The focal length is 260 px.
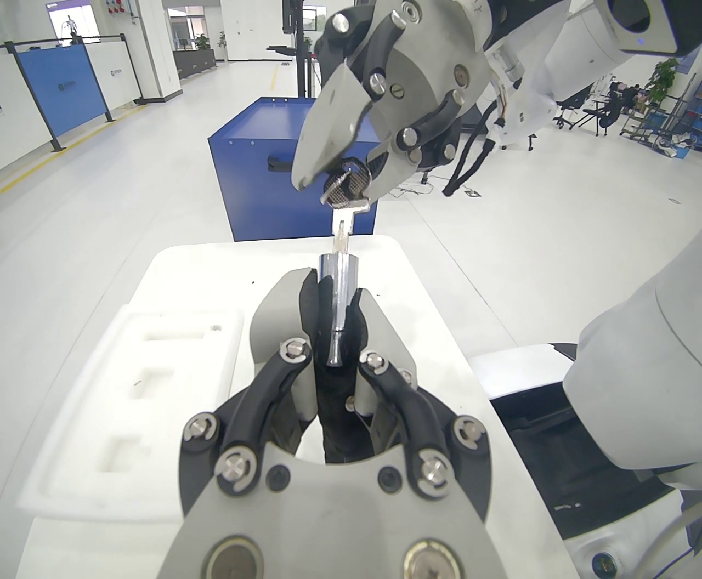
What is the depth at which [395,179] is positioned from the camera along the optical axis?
0.470 ft

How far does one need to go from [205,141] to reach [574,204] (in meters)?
4.07

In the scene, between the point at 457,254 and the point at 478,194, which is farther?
the point at 478,194

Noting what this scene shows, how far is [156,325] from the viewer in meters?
0.43

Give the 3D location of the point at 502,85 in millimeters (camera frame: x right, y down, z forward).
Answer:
(119, -148, 175)

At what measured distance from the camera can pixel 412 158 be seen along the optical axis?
14.2cm

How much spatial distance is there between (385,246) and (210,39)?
778.6cm

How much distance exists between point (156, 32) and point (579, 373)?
6915 mm

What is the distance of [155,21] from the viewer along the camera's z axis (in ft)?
13.18

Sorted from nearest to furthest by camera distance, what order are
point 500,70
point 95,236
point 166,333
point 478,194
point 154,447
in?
point 500,70, point 154,447, point 166,333, point 95,236, point 478,194

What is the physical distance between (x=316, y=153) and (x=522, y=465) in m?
0.43

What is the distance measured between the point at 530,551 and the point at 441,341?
28.7 cm

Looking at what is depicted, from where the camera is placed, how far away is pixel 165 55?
449.6 centimetres

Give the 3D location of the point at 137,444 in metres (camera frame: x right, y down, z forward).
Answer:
(-0.236, 0.179, 0.297)

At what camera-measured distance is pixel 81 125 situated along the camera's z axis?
3.38m

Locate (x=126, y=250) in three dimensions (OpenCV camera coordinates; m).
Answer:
(-1.294, -0.267, 1.571)

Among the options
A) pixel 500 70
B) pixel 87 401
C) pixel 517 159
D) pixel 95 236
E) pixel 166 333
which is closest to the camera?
pixel 500 70

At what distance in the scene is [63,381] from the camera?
96.7cm

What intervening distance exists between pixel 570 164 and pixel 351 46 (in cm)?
464.5

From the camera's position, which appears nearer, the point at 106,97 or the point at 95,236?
the point at 95,236

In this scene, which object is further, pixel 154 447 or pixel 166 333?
pixel 166 333

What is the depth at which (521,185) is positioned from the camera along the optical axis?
8.611ft

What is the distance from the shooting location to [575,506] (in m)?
0.53
